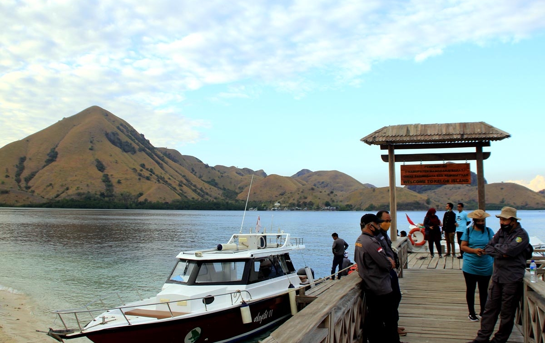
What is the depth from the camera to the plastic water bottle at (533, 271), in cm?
581.2
